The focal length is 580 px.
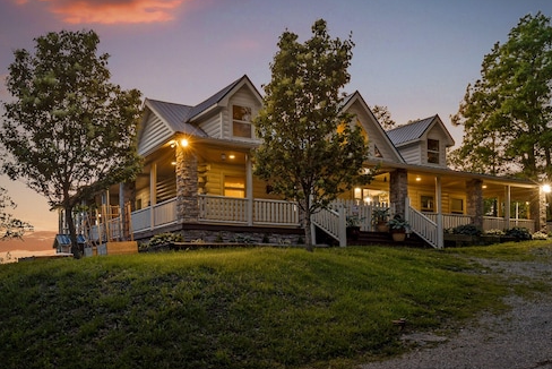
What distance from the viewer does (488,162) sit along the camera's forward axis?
40.3 metres

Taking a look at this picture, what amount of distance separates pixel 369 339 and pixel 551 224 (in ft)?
91.3

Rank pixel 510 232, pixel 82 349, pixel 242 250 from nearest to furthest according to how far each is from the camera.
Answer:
1. pixel 82 349
2. pixel 242 250
3. pixel 510 232

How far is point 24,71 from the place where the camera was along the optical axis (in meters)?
17.9

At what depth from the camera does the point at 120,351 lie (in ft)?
30.0

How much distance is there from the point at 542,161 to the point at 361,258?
2844 centimetres

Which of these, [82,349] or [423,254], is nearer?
[82,349]

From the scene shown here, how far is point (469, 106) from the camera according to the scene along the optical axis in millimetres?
41667

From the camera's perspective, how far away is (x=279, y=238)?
22.2 m

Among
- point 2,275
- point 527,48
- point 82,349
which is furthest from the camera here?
point 527,48

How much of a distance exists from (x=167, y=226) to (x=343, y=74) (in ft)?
31.0

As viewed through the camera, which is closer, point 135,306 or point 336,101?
point 135,306

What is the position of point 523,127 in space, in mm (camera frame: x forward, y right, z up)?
(39164, 17174, 3968)

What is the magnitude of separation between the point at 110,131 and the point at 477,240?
18.5 meters

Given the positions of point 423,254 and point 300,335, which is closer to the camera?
point 300,335

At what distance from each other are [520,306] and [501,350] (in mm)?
4002

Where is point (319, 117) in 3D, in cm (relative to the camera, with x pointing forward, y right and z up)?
(1654, 126, 194)

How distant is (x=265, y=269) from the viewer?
13020mm

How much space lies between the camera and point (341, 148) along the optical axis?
1661cm

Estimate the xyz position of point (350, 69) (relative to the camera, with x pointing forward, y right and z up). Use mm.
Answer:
(16808, 2179, 3377)

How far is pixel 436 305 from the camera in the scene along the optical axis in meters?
12.6

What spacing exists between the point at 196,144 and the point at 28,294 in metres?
10.8

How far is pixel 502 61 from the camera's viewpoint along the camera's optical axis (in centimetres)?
3945
